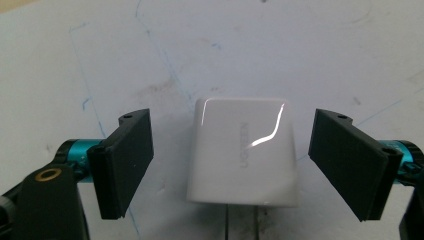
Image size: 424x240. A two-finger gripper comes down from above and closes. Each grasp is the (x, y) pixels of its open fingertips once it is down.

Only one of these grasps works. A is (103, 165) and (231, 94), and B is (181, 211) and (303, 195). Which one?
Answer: B

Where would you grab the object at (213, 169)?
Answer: [[175, 156], [305, 158]]

